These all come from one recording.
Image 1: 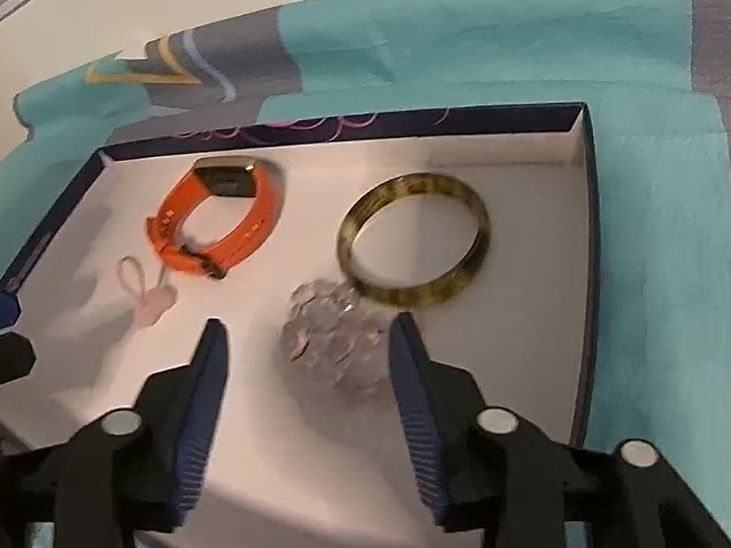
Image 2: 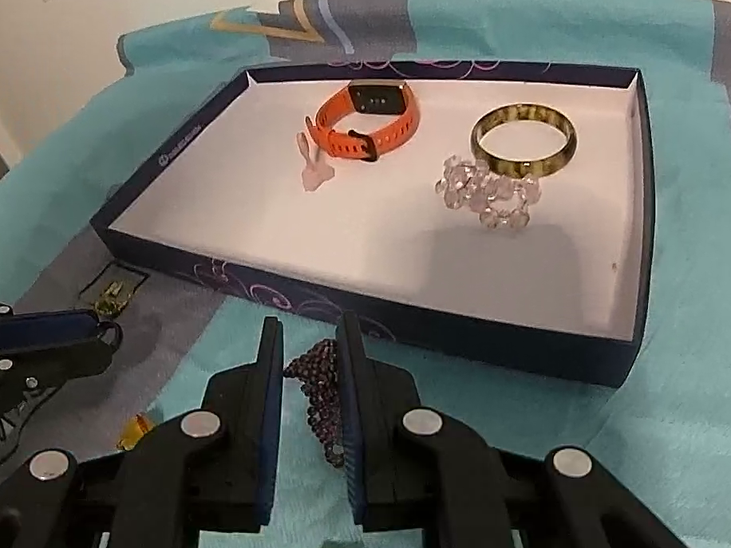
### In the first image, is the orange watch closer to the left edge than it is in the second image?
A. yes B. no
A

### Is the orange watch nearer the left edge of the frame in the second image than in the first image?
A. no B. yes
A

